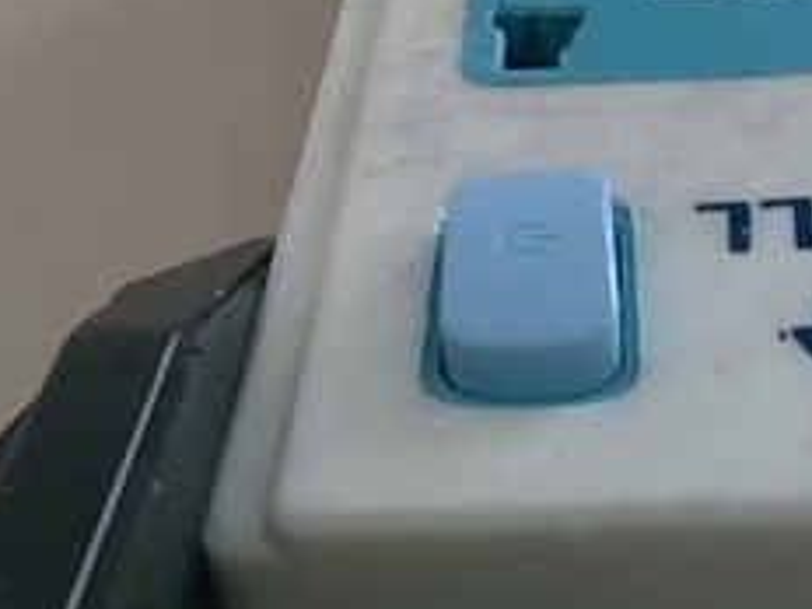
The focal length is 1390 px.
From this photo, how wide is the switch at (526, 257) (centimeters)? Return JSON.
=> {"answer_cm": 1.1}
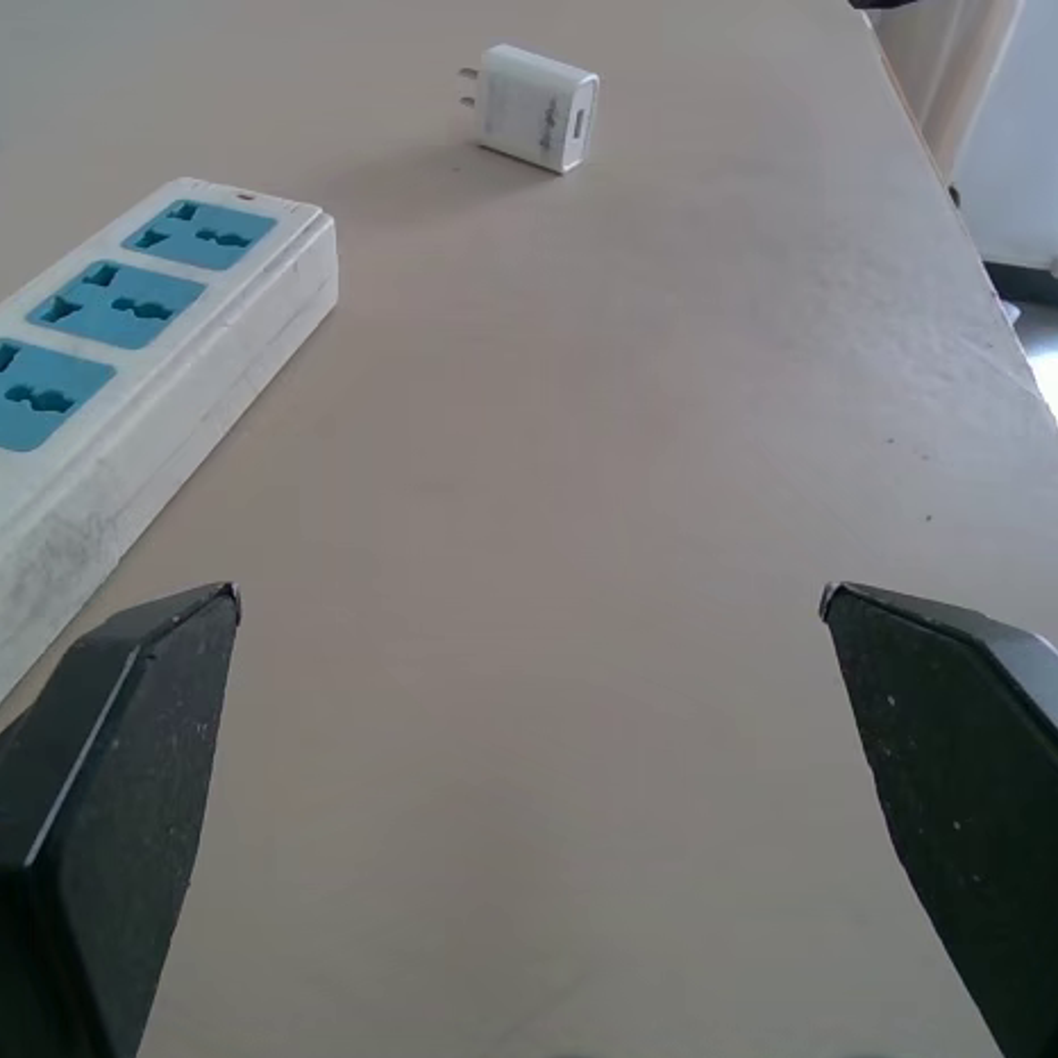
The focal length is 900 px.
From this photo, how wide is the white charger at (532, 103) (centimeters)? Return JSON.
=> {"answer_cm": 4.8}
